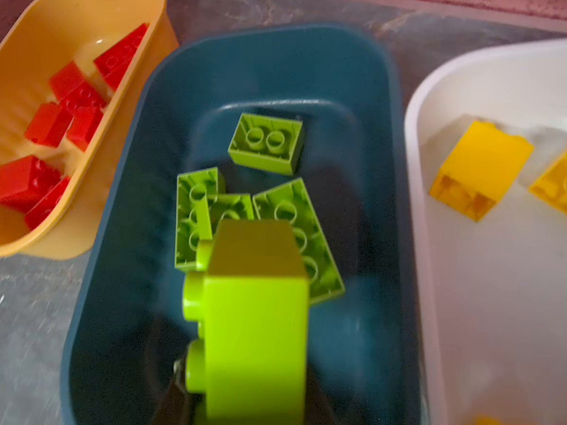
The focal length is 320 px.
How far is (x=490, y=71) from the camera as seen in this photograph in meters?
0.187

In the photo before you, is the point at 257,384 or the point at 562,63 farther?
the point at 562,63

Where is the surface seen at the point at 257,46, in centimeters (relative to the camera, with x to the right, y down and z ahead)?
(-1.9, -11.0, 21.9)

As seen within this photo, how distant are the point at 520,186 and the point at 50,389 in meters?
0.334

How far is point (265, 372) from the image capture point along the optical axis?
6.4 centimetres

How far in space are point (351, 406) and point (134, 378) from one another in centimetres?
12.8

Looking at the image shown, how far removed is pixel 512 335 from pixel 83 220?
26.5cm

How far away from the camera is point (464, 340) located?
197 millimetres

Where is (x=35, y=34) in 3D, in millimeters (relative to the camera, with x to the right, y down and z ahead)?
(-248, -166, 275)

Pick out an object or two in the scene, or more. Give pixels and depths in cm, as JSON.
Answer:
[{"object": "teal tub", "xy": [131, 181], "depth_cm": 19.6}, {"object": "white tub", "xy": [479, 300], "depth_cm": 20.2}, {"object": "lime green lego", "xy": [256, 316], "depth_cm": 6.0}]

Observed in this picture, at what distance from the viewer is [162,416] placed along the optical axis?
0.068m

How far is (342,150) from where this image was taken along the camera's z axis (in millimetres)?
242

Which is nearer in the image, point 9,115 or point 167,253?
point 167,253

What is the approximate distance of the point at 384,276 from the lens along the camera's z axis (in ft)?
0.582

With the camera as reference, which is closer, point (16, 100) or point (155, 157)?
point (155, 157)

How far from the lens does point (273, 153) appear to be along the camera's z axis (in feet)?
0.756

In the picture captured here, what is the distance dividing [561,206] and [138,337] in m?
0.260

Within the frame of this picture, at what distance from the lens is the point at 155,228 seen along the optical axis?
0.725ft
